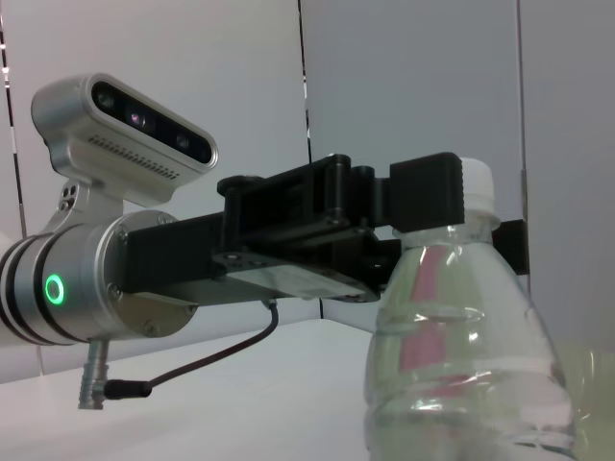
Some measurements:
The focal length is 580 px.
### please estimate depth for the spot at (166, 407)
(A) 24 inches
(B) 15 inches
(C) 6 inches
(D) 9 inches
A

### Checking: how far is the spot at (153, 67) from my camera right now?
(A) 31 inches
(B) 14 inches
A

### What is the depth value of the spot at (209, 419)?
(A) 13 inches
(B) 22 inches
B

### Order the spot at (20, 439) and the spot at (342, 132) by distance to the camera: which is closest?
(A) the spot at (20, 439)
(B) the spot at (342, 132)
A

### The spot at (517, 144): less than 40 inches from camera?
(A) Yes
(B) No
A

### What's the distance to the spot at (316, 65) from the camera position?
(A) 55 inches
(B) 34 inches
B

